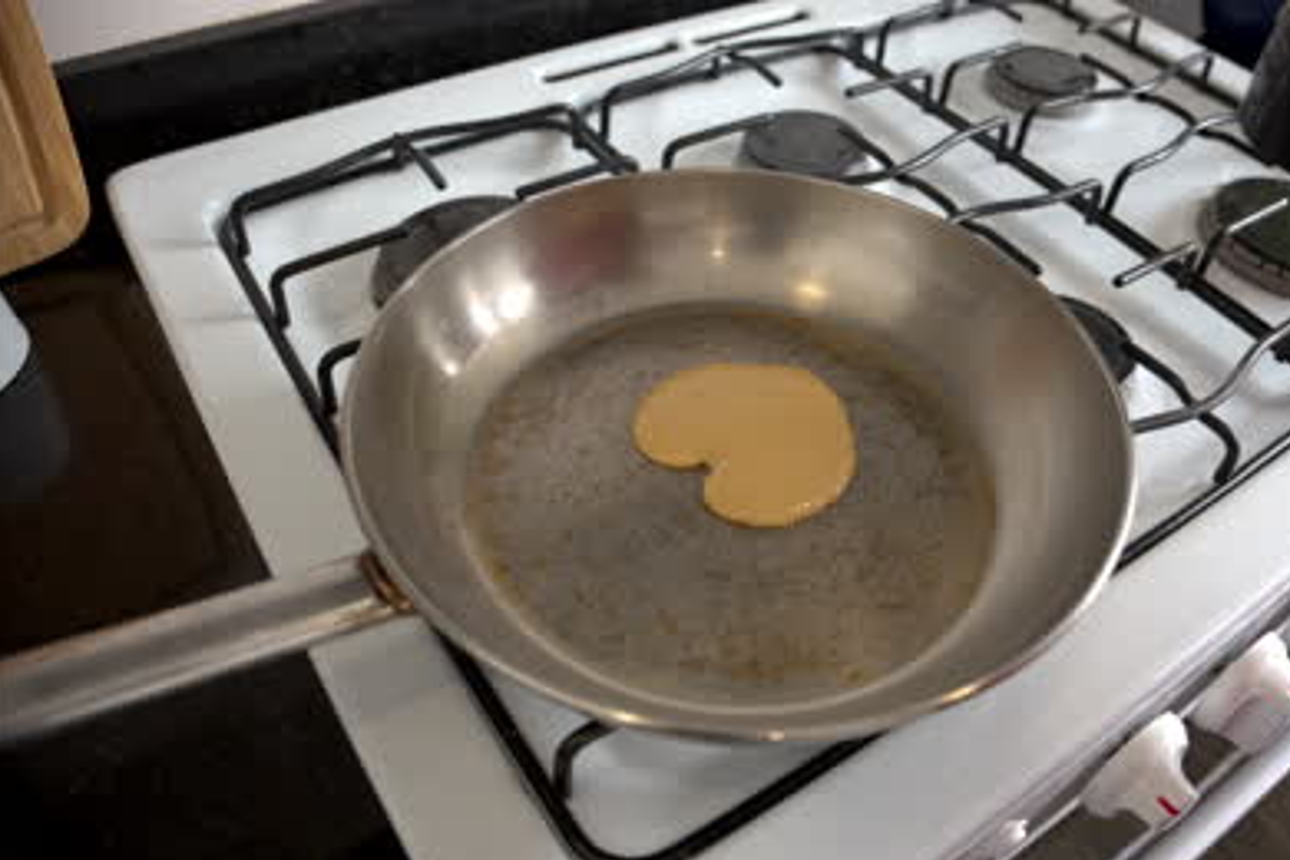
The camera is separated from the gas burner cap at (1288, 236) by 716 millimetres.
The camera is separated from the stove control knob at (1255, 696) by 584 millimetres.
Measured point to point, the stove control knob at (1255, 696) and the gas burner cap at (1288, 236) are 248 millimetres apart.
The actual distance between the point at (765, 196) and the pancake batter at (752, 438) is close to 129 millimetres.
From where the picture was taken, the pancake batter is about 604 millimetres away.
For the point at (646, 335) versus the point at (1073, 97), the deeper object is the point at (1073, 97).
